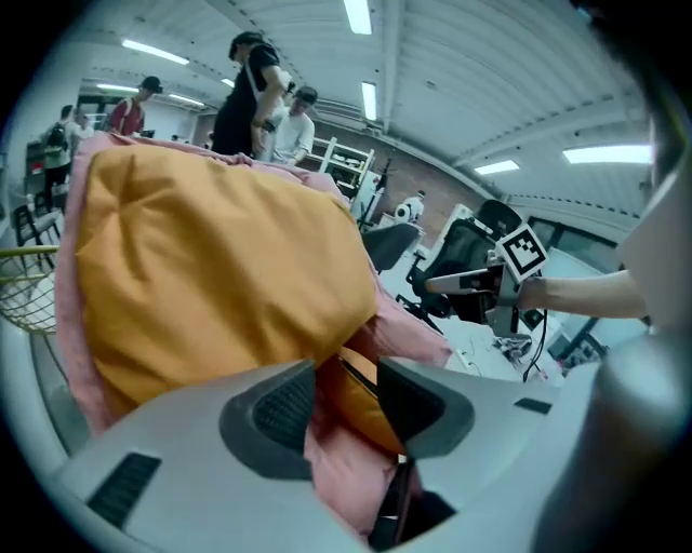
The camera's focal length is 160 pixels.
Between the point at (x=468, y=181) and the point at (x=417, y=292), the one lying at greater depth is the point at (x=468, y=181).
From where the picture was taken, the point at (x=220, y=264) is about 0.14m away.
Measured from the camera, the point at (x=484, y=178) is 2.96m away.
From the lens, the point at (x=487, y=331) is about 1.98m away.
In camera coordinates, the point at (x=384, y=146) has a depth of 3.34m.
